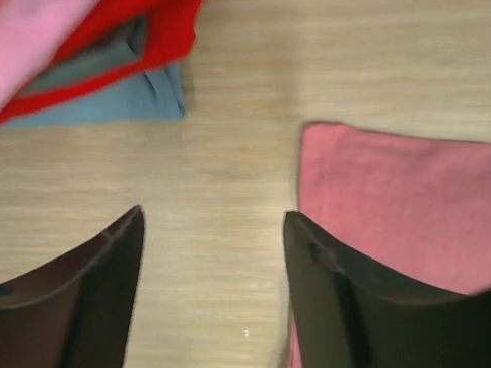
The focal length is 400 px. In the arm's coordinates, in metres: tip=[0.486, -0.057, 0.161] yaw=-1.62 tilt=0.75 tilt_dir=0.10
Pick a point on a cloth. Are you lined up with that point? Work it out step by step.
Cloth: pixel (451, 213)
Spot straight below the gripper: (245, 167)
Gap right in the picture ≈ 0.145 m
Gap up in the picture ≈ -0.029 m
Picture right, in the arm's axes = (cos(yaw), sin(yaw)) = (cos(-1.62), sin(-1.62)) = (-0.049, -0.999)
Picture up, in the arm's axes = (-sin(yaw), cos(yaw)) = (0.999, -0.049)
Move = gap right · picture right + gap up · picture up = 0.145 · (-0.049, -0.999) + (-0.029) · (0.999, -0.049) = (-0.036, -0.143) m
New position = tip + move = (0.486, -0.057) + (-0.036, -0.143) = (0.450, -0.200) m
Length of the move = √((-0.036)² + (-0.143)²) = 0.147 m
Lined up (within 0.02 m)? 0.147 ≥ 0.02, so no
